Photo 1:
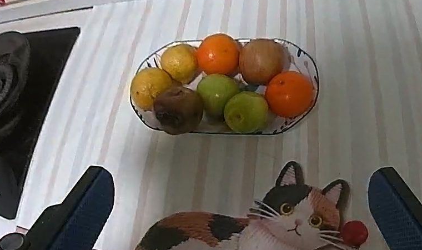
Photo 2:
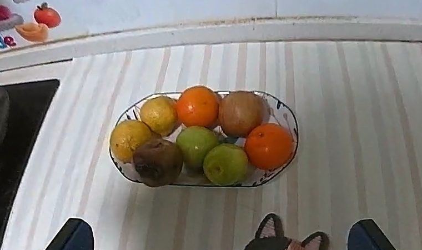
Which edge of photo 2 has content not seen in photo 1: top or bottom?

top

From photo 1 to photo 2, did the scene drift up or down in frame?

down

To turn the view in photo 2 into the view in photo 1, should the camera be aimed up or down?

down

